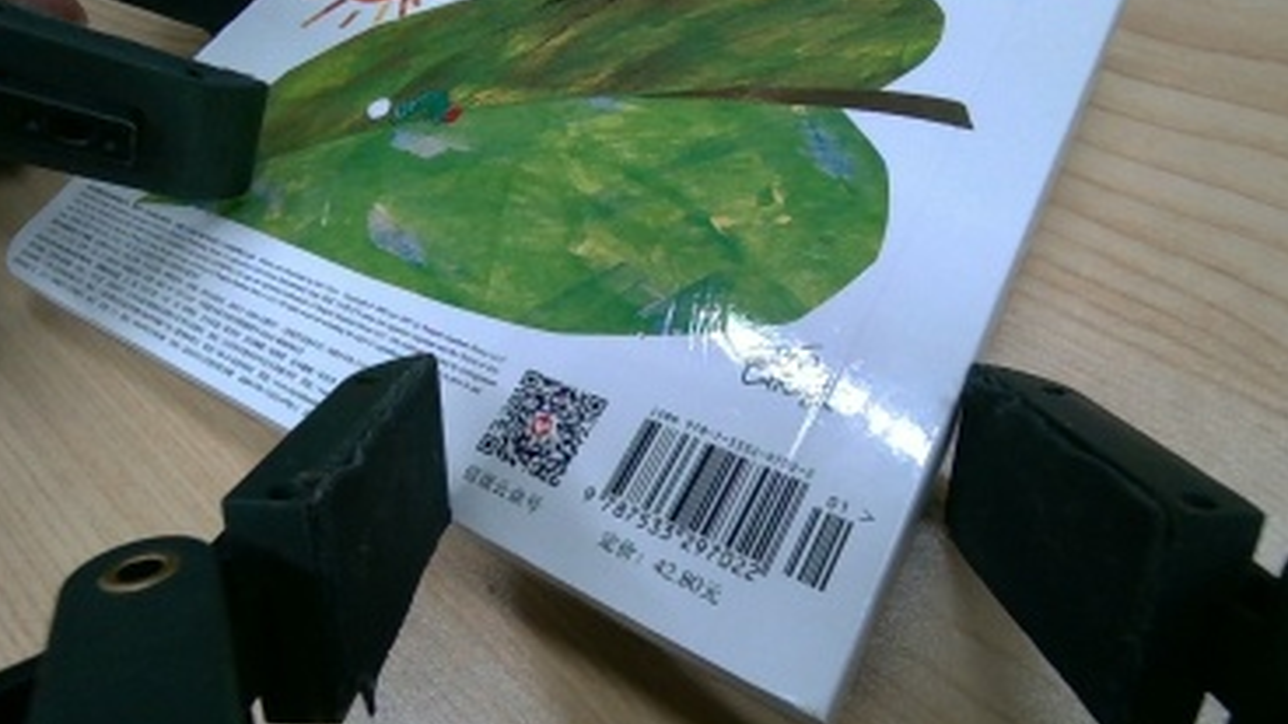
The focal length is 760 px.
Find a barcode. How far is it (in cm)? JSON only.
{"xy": [715, 494], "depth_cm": 8.8}
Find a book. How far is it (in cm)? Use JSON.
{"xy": [649, 183], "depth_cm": 12.6}
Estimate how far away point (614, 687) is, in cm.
10.3
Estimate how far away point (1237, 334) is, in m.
0.110
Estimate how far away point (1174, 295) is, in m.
0.115
